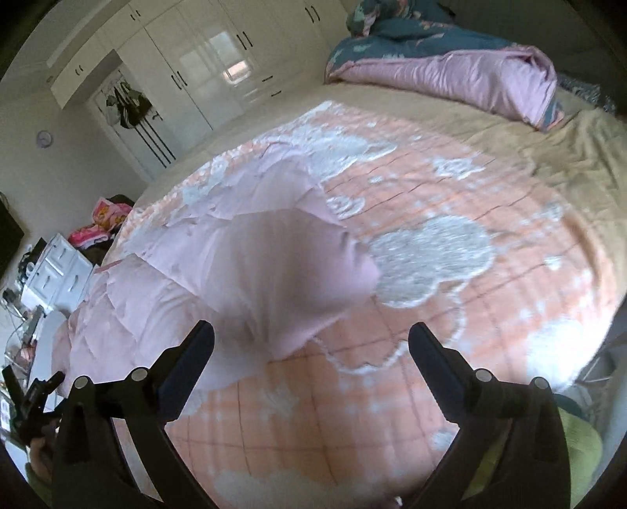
What's the spatial distance between point (491,124) and point (432,316) in cm? 38.4 centimeters.
Point (377,104) is how far from point (461,235) in cm? 50.8 centimeters.
Judging from the image, how far is point (303,446) from point (125,175) in cm? 361.1 centimeters.
How far away does point (461,235) sit from the point where this was shot in cm? 18.2 centimeters.
Depth of point (432,316) from the viewer in cm? 15.3 centimeters.
Check whether point (491,124) lies at a greater depth than point (377,104). True or false? False.
Need the closer of point (193,162) and point (303,446) to the camera. Point (303,446).
